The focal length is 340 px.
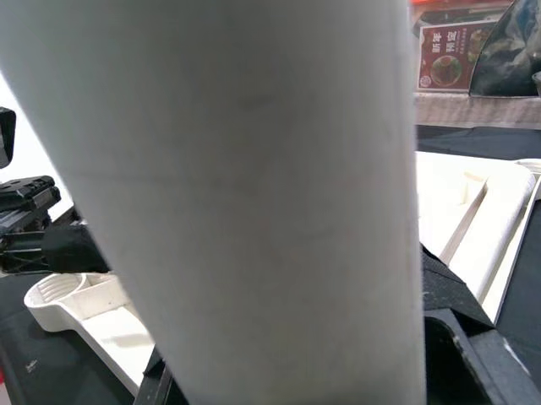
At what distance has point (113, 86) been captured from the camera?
43 millimetres

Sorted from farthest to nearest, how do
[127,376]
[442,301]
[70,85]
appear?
[127,376], [442,301], [70,85]

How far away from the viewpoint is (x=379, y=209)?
54 mm

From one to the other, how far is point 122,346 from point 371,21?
0.274 metres

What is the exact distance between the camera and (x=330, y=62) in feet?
0.147

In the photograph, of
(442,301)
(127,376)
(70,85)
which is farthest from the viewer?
(127,376)

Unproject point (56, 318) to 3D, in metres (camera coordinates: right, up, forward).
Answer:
(-0.175, -0.100, 0.277)

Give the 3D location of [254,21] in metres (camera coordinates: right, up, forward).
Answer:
(-0.002, 0.021, 0.042)

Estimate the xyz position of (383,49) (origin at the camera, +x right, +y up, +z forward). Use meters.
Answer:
(0.015, 0.020, 0.048)

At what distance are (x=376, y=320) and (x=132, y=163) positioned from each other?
1.85 inches

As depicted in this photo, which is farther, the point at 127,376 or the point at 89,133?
the point at 127,376

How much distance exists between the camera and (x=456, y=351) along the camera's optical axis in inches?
2.46

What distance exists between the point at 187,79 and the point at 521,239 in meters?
0.411

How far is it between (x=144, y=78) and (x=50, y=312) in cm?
30.3

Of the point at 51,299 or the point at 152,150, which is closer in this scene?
the point at 152,150

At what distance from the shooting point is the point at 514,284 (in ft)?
1.013

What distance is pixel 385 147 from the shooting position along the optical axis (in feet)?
0.170

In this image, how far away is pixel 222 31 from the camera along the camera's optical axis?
0.041 metres

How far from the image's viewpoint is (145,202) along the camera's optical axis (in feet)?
0.159

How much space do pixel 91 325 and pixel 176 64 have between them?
28.6 centimetres

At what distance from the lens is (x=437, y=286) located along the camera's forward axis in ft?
0.232

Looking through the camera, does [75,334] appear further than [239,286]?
Yes
